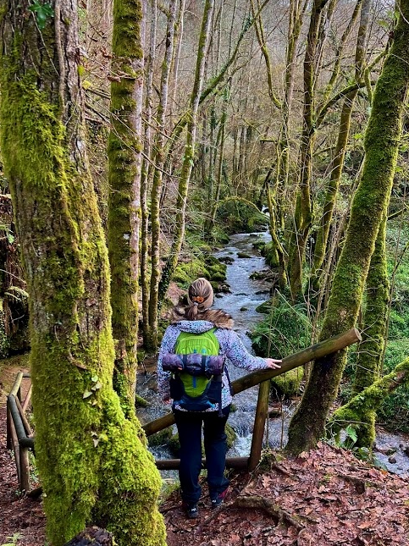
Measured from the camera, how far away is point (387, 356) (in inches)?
404

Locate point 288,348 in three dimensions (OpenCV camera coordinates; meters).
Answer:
(1.95, 1.75, 9.77)

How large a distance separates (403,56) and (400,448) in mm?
7453

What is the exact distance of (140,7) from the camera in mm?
3949

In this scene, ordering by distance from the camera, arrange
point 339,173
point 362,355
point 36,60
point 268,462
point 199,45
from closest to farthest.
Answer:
1. point 36,60
2. point 268,462
3. point 362,355
4. point 339,173
5. point 199,45

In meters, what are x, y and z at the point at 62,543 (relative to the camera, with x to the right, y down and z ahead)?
(-0.84, 1.60, 2.48)

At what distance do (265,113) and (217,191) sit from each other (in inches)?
188

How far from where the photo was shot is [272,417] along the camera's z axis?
928 cm

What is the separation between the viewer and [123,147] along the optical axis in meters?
3.80

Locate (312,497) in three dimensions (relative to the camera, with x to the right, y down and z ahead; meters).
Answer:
(0.95, 1.98, 3.61)

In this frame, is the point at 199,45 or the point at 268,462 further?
the point at 199,45

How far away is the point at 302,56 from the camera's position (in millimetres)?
14355

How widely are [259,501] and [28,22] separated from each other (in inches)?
150

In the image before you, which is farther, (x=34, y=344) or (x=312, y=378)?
(x=312, y=378)

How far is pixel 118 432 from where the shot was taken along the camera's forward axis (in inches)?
102

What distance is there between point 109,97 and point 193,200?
18537 mm

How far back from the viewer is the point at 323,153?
482 inches

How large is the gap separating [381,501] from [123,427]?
7.71 ft

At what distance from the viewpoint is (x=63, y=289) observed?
240cm

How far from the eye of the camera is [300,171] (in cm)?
1130

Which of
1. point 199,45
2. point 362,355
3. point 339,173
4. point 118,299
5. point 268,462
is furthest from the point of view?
point 199,45

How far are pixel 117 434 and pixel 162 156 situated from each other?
865 cm

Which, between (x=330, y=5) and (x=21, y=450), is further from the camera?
(x=330, y=5)
